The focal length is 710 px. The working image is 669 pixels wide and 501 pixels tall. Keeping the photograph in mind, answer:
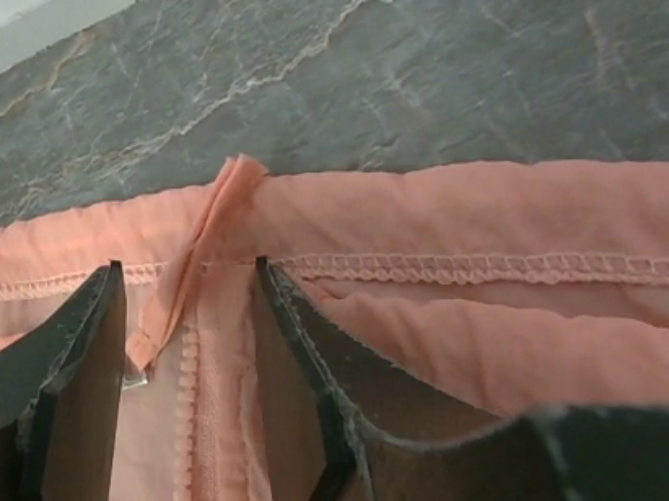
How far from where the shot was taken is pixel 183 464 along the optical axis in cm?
15.8

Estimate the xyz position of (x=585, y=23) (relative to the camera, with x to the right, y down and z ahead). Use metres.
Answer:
(0.043, -0.040, 0.132)

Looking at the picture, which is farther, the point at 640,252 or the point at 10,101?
the point at 10,101

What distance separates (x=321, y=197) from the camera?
14.8 cm

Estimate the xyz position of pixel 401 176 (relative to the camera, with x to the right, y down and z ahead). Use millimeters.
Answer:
(12, -15, 141)

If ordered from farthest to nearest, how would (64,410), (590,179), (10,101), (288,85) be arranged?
1. (10,101)
2. (288,85)
3. (590,179)
4. (64,410)

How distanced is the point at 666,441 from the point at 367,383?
5.4 cm

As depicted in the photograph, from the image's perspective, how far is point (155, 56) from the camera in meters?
0.18

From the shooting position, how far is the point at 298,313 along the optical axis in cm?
11.6

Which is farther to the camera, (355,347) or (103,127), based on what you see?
(103,127)

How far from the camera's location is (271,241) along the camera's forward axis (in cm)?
15.3

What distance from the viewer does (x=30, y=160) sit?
197 mm

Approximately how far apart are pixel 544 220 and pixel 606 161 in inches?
0.53

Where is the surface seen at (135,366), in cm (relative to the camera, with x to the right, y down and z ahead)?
(-4.8, 2.8, 16.7)

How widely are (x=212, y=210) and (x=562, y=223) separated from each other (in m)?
0.07

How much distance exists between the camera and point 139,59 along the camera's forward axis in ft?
0.60

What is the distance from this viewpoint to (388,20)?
149mm

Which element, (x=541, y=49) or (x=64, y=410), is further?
(x=541, y=49)

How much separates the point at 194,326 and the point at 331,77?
0.210ft

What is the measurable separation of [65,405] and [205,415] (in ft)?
0.26

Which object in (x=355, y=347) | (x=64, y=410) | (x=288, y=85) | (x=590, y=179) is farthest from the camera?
(x=288, y=85)

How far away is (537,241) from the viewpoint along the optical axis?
0.13 metres

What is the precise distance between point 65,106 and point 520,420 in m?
0.18
